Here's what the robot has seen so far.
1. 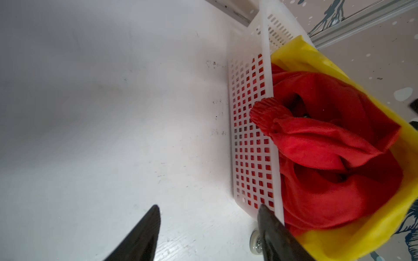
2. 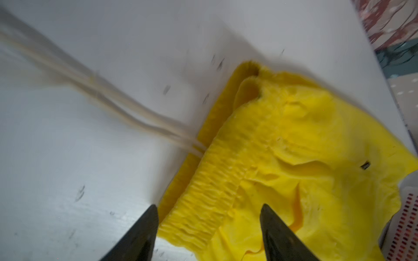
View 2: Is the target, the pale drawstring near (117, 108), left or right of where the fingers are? left
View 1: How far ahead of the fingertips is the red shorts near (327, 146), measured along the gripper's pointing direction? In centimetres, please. ~3.7 centimeters
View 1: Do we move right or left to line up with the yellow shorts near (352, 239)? right
